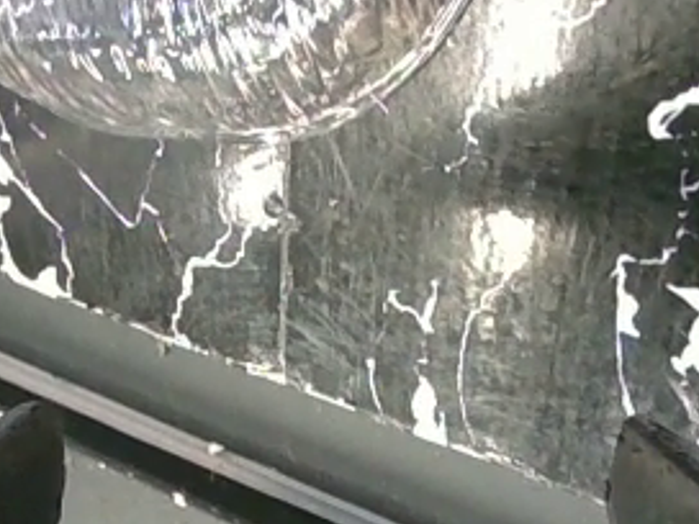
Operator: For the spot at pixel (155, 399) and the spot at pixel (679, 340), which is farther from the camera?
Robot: the spot at pixel (155, 399)
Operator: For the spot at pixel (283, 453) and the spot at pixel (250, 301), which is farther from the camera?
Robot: the spot at pixel (283, 453)
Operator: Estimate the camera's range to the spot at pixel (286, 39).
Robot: 0.177 m
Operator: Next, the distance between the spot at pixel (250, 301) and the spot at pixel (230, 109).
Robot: 0.040 m
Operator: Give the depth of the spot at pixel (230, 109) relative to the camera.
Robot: 0.190 m
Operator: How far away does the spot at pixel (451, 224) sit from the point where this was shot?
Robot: 0.174 m
